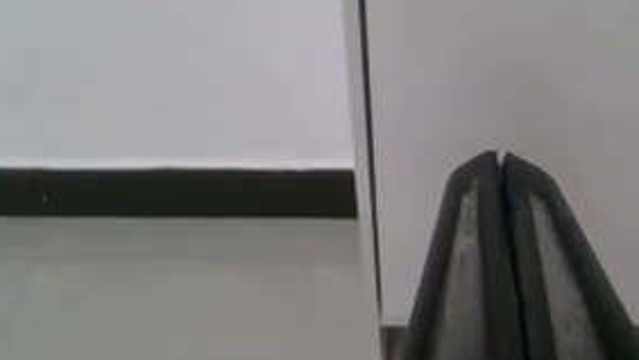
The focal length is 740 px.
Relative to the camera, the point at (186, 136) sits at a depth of 68.8 cm.
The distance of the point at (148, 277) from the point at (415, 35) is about 42.6 cm.
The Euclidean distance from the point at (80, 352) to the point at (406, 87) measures 41.6 cm.
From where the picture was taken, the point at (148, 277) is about 69.9 cm away.
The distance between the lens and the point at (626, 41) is 34.9 cm.
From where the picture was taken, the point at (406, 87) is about 37.8 cm away.
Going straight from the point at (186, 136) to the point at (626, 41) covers 43.2 cm.
